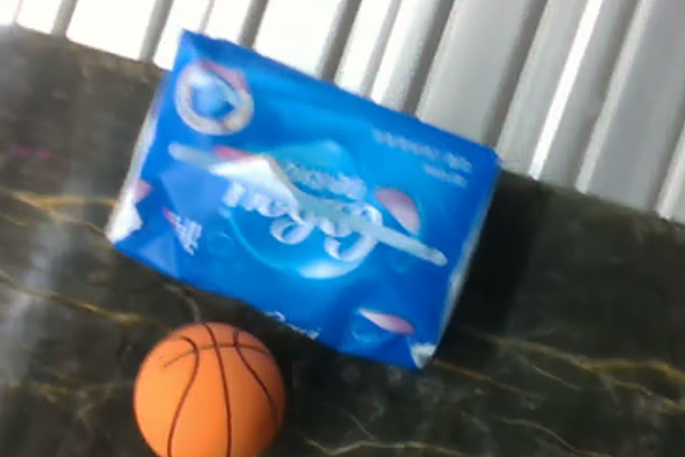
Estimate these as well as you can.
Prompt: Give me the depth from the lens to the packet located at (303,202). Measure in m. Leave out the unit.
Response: 0.326

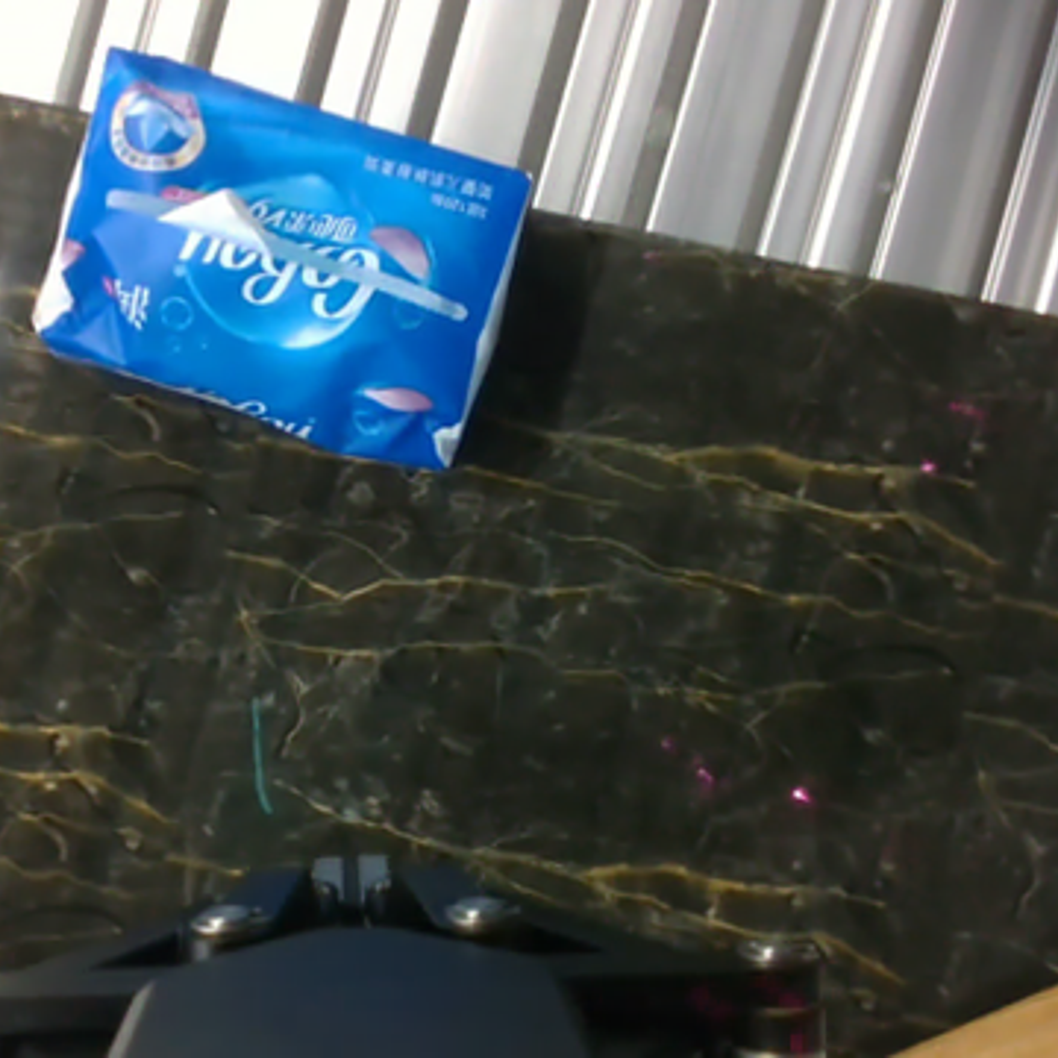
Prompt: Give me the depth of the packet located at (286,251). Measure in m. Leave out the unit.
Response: 0.400

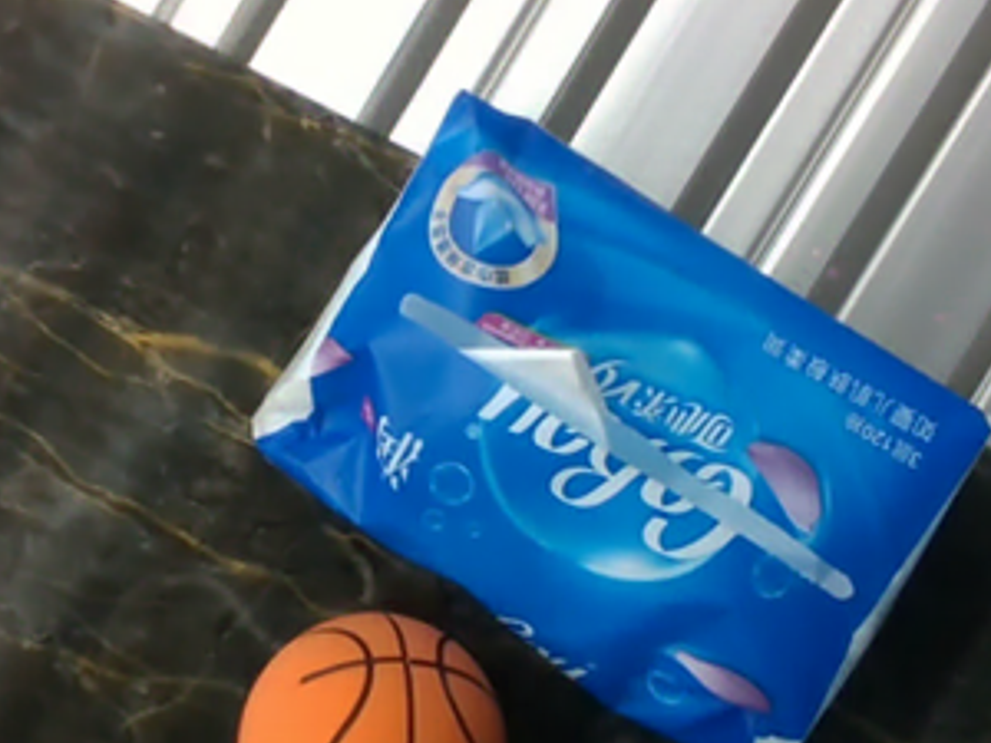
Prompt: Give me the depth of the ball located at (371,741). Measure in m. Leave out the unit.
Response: 0.312

